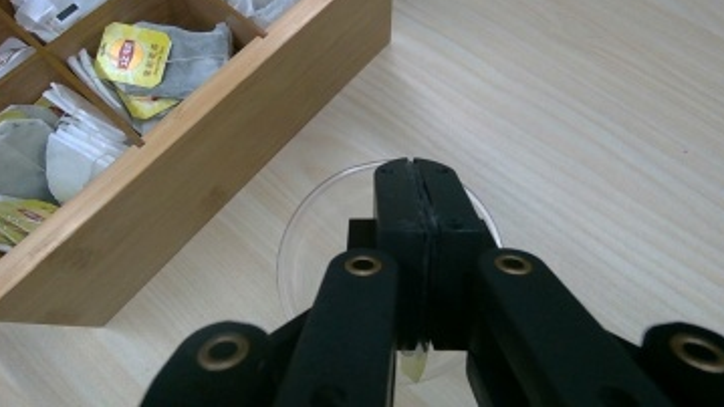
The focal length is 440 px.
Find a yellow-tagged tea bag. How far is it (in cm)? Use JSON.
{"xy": [134, 49], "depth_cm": 20.7}
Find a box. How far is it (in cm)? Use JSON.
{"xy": [83, 262], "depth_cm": 17.7}
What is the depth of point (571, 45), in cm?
28.1
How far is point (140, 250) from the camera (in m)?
0.204
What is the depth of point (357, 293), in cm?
6.6
